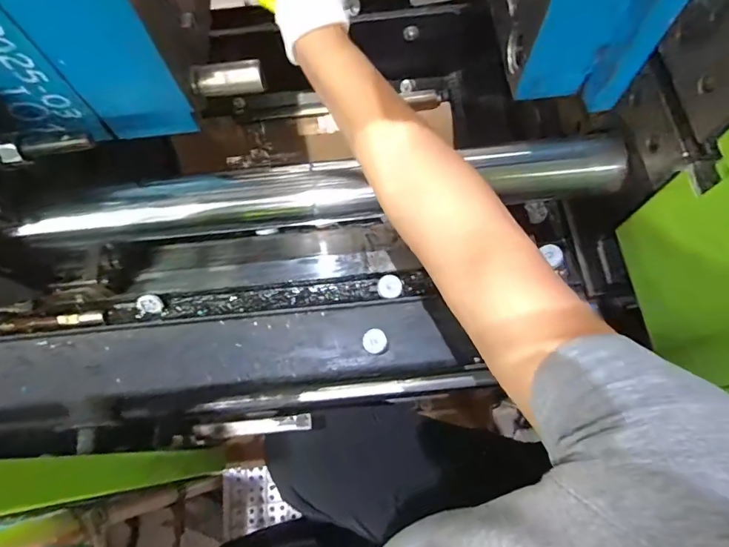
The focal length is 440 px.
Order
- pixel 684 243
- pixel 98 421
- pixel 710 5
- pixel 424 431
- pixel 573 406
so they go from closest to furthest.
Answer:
pixel 573 406
pixel 710 5
pixel 684 243
pixel 98 421
pixel 424 431

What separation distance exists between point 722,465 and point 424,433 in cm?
37.7

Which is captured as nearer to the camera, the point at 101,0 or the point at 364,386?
the point at 101,0

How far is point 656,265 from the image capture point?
1.342 ft

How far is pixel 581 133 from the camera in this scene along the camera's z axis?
0.522m

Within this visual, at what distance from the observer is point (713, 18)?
0.323m

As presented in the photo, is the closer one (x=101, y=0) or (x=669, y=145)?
(x=101, y=0)

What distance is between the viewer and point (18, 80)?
0.384m

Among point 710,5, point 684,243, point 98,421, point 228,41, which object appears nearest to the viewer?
point 710,5

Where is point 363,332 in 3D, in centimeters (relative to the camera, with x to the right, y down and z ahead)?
(-0.1, 7.3, 54.7)

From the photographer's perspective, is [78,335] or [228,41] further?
[228,41]

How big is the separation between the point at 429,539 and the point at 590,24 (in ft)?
1.401

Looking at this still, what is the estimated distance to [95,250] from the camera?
1.703ft

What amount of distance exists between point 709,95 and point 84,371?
69.4 cm

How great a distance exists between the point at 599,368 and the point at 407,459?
0.341 m

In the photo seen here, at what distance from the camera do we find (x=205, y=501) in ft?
3.814

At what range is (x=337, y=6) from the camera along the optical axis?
339 millimetres

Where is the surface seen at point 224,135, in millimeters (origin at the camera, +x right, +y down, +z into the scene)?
(-268, -265, 850)

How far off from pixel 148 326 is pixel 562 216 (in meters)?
0.557

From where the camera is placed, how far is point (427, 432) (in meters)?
0.534

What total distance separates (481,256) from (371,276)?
23.4cm

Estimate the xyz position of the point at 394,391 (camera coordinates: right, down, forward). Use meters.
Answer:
(0.031, 0.122, 0.457)

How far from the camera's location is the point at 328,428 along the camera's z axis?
1.787ft
